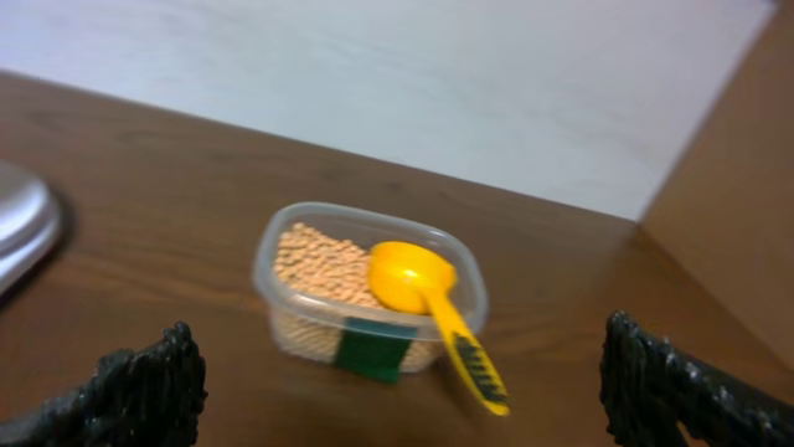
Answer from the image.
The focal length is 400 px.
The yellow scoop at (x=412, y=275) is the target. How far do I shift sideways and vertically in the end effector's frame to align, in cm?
right by 1.2 cm; down by 8.1 cm
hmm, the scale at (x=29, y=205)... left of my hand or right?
left
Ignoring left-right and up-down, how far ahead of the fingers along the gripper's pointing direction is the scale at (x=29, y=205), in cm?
18.8 cm
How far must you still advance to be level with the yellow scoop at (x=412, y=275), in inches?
6.7 in
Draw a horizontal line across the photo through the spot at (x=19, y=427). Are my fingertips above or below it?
above
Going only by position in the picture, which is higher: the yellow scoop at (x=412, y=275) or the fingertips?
the yellow scoop at (x=412, y=275)
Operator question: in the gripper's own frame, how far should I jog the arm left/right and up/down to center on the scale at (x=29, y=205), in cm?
left by 26.0 cm; down by 3.6 cm
